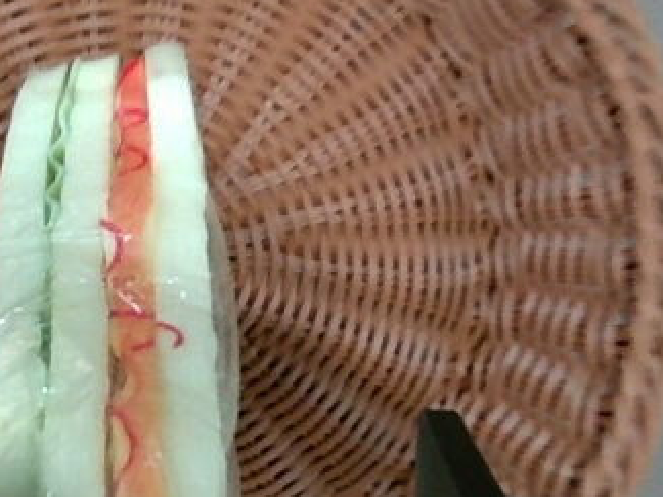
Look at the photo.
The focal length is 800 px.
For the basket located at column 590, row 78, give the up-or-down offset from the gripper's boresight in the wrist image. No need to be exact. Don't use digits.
Up seven centimetres.
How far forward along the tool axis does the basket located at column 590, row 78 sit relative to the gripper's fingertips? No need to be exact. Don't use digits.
Five centimetres.
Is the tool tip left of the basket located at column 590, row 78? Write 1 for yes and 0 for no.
1
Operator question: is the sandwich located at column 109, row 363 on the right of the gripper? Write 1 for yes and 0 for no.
0
